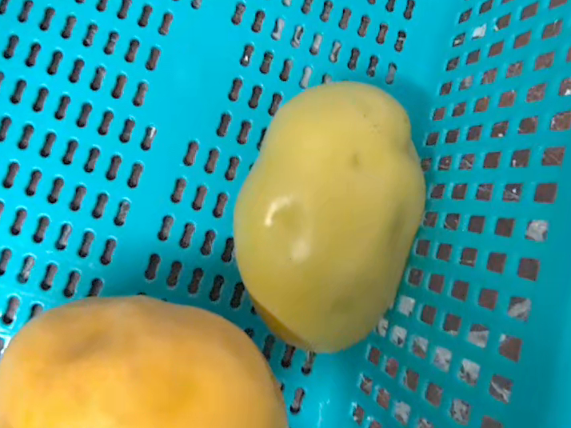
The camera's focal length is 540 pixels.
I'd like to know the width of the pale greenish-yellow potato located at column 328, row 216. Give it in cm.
6.3 cm
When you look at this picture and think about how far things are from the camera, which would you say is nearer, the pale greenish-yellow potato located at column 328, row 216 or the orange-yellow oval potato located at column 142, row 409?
the orange-yellow oval potato
